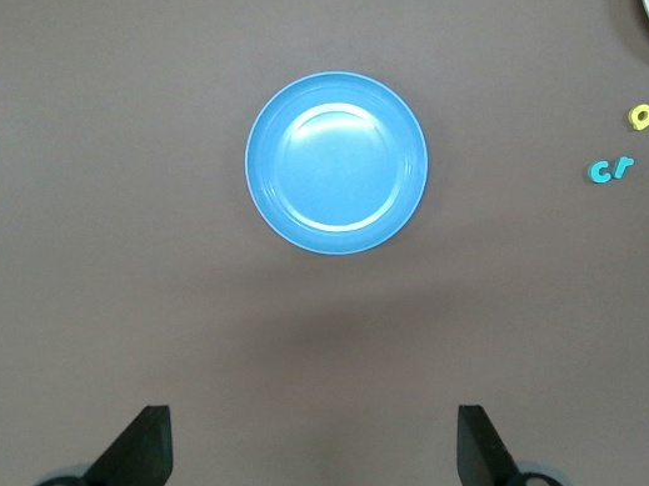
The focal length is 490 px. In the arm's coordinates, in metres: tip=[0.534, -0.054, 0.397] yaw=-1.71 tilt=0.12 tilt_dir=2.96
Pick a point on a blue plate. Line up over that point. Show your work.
Blue plate: at (335, 153)
Where the gripper would land: (339, 215)
Error right in the picture ≈ -0.003 m
Error up in the picture ≈ 0.070 m
Picture right, in the arm's axes = (cos(yaw), sin(yaw)) = (cos(-1.71), sin(-1.71)) = (-0.139, -0.990)
Picture up, in the arm's axes = (-sin(yaw), cos(yaw)) = (0.990, -0.139)
Move = error right × picture right + error up × picture up = -0.003 × (-0.139, -0.990) + 0.070 × (0.990, -0.139) = (0.070, -0.007) m
Target = tip + move = (0.534, -0.054) + (0.070, -0.007) = (0.604, -0.061) m
Length of the move = √(0.070² + (-0.007)²) = 0.070 m
Already lined up (within 0.02 m)? 0.070 ≥ 0.02, so no
